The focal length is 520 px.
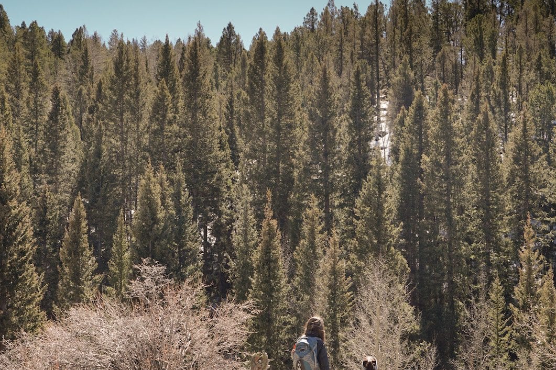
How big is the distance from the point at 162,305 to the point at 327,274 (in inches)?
482

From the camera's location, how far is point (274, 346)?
972 inches

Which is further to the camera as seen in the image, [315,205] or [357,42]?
[357,42]

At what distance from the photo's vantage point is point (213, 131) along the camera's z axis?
3988 cm

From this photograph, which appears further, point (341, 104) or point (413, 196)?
point (341, 104)

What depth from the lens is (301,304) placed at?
27227 millimetres

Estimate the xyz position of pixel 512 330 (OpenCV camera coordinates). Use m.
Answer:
(11.86, 7.43, 27.02)

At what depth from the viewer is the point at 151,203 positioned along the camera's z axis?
2863 centimetres

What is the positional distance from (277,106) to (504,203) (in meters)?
18.0

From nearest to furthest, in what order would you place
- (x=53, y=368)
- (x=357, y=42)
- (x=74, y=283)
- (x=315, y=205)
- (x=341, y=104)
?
(x=53, y=368) → (x=74, y=283) → (x=315, y=205) → (x=341, y=104) → (x=357, y=42)

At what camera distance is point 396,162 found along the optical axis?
45557 millimetres

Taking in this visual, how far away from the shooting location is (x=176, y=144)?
40.5 metres

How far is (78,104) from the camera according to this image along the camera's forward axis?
57966mm

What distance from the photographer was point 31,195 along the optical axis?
35.4 metres

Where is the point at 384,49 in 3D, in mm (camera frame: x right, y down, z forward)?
(14542, -18548, 73714)

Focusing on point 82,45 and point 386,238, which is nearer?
point 386,238

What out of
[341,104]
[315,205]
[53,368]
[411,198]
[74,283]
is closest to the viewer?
[53,368]

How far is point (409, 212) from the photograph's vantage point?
3922 cm

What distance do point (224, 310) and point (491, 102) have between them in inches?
2205

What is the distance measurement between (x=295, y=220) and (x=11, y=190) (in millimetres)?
20550

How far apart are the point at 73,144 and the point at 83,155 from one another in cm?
144

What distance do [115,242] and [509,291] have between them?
25.0m

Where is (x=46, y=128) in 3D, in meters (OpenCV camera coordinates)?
(-18.10, -4.43, 39.95)
